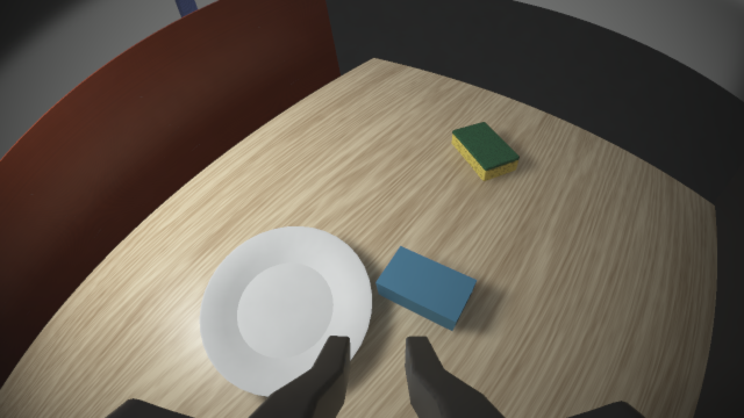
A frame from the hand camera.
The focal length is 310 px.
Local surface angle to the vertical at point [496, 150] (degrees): 90
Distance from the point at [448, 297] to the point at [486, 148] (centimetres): 24.6
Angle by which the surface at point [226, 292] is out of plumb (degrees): 69
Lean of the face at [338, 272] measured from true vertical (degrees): 69
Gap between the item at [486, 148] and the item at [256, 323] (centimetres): 21.4
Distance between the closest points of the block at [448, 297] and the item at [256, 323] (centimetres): 0.7
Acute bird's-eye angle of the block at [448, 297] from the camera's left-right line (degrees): 33
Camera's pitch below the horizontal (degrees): 50
